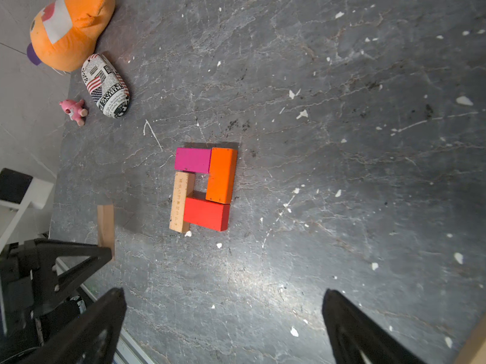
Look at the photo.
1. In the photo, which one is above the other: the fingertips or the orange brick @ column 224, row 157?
The orange brick @ column 224, row 157 appears above the fingertips in the photo.
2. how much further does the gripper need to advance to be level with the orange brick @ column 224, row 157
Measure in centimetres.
Around 16.3 cm to go.
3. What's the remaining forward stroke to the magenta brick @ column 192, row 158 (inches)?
7.4 in more.
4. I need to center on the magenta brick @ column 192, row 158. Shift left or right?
Left.
